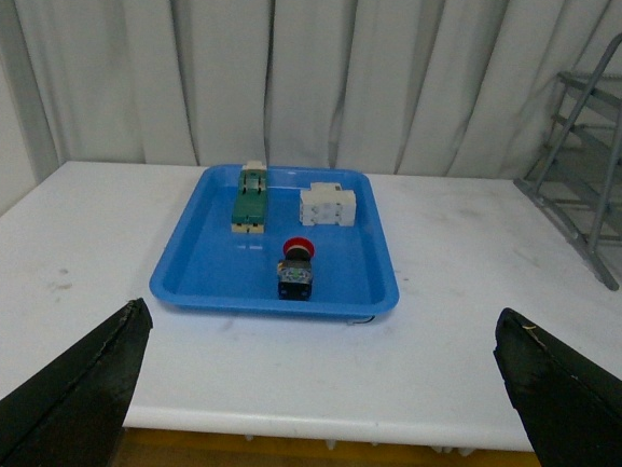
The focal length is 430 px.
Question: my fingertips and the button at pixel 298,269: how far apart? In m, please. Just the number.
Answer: 0.381

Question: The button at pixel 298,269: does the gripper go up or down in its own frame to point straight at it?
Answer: down

